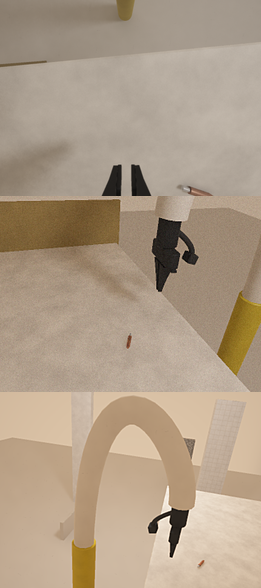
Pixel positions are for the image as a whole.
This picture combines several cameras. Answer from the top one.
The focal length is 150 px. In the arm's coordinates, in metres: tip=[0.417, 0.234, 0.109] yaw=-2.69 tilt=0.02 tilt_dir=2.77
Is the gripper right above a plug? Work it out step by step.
Plug: at (195, 191)
Going straight down, the gripper lands at: (125, 119)
Offset right in the image: about 0.089 m
Offset up in the image: about -0.096 m
Image right, in the arm's axes = (cos(yaw), sin(yaw)) = (cos(-2.69), sin(-2.69)) = (-0.900, -0.436)
Image up, in the arm's axes = (-sin(yaw), cos(yaw)) = (0.436, -0.900)
Move = offset right * image right + offset up * image up = 0.089 * (-0.900, -0.436) + (-0.096) * (0.436, -0.900) = (-0.122, 0.048) m
Goal = tip + move = (0.417, 0.234) + (-0.122, 0.048) = (0.295, 0.282) m
Length of the move = sqrt((-0.122)^2 + 0.048^2) = 0.131 m
Lined up (within 0.02 m)? 0.131 >= 0.02, so no
